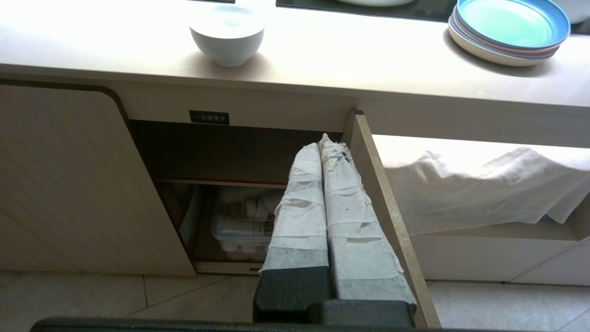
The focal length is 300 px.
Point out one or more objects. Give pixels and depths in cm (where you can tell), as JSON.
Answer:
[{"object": "white cloth", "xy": [484, 184], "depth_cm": 80.5}, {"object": "black label", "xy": [209, 117], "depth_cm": 53.6}, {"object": "dish", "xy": [227, 34]}]

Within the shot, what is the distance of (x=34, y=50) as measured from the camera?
1.497ft

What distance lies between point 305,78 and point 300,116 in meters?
0.072

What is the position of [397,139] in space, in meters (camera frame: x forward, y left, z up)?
(0.820, -0.277, 0.081)

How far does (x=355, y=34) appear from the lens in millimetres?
591

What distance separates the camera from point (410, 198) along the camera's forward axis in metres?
0.837

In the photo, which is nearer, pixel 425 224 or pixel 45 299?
pixel 425 224

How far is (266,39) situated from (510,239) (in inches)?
37.33

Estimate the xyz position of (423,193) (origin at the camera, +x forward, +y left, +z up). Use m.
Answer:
(0.827, -0.351, -0.070)

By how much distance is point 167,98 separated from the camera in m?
0.495

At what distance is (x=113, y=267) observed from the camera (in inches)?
41.93

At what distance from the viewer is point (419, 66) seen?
534 mm

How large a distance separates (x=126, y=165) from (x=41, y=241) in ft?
1.832

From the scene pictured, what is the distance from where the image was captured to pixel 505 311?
1.208 metres

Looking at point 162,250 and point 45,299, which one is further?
point 45,299

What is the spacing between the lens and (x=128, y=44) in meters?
0.490

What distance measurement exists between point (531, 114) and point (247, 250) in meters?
0.932

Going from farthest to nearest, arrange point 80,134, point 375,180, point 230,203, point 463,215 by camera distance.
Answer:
1. point 230,203
2. point 463,215
3. point 80,134
4. point 375,180
